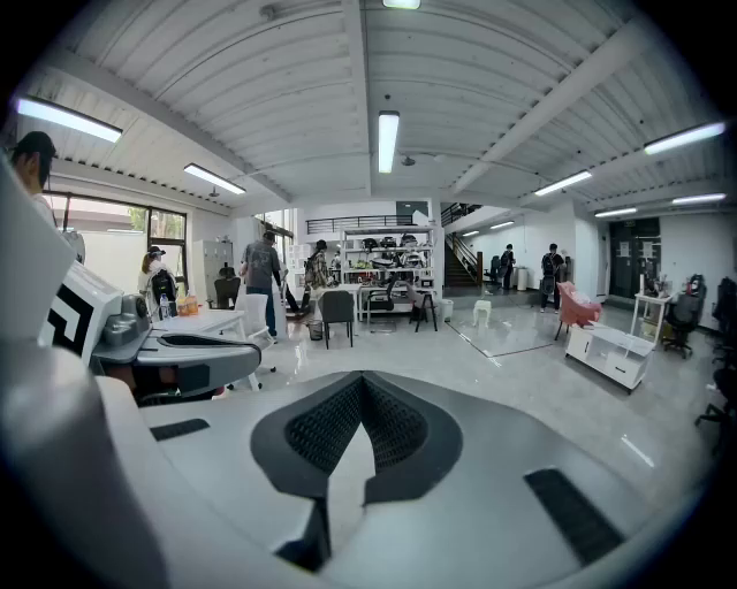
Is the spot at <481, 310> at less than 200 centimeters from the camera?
No
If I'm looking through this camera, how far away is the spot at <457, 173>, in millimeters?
Around 2818 millimeters
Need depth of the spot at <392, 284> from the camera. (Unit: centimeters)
Around 289.8 centimeters
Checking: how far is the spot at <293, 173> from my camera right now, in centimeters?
Around 273.9 centimeters
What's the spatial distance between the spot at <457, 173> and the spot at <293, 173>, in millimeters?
Around 3150 millimeters
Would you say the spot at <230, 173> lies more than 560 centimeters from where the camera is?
No
